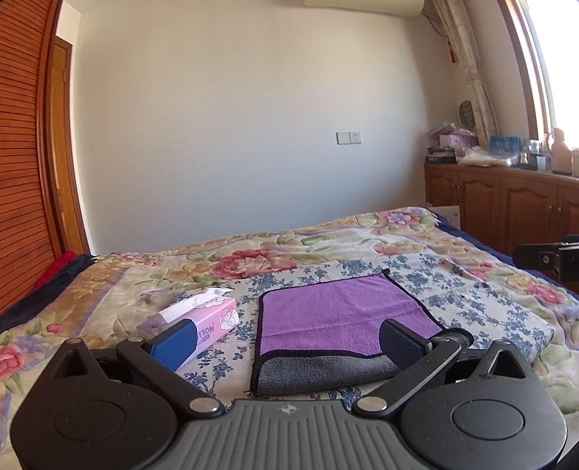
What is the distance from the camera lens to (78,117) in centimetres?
150.0

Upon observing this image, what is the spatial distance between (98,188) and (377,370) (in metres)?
2.04

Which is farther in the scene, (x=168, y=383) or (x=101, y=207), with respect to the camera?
(x=101, y=207)

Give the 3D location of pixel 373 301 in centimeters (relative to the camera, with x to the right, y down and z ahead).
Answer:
(15.7, 12.3, 50.2)

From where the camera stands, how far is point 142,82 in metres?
1.53

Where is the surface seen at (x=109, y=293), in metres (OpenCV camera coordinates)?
(-0.503, 0.155, 0.663)

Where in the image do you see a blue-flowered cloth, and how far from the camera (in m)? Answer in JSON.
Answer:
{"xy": [477, 296], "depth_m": 0.455}

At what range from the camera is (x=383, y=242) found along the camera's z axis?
91.1cm

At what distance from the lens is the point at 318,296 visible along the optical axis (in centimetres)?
55.9

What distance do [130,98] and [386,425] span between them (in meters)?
2.10

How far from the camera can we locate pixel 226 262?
0.91 m

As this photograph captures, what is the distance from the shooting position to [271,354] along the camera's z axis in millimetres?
329

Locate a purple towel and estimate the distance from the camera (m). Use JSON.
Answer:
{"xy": [336, 314], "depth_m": 0.474}

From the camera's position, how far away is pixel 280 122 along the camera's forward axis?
1.74 meters

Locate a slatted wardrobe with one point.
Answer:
(13, 182)

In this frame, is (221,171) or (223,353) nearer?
(223,353)

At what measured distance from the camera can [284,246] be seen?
39.58 inches

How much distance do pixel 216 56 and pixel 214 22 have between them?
0.955ft

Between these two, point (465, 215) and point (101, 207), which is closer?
point (465, 215)

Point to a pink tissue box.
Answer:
[199, 319]

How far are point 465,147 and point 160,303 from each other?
74.35 inches
